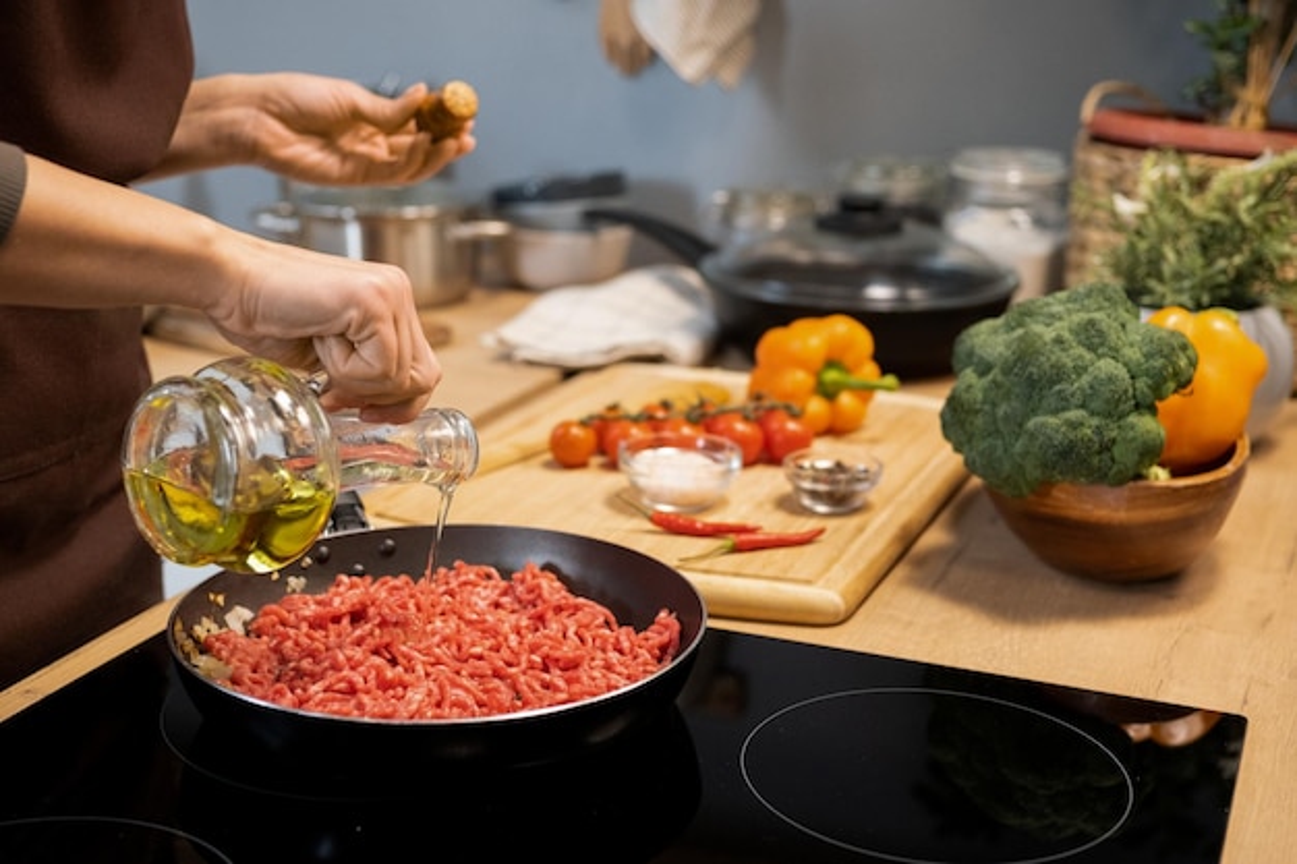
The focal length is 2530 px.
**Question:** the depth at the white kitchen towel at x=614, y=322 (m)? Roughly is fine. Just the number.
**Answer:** 2.21

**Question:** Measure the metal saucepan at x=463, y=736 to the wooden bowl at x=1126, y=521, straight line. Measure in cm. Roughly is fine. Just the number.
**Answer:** 49

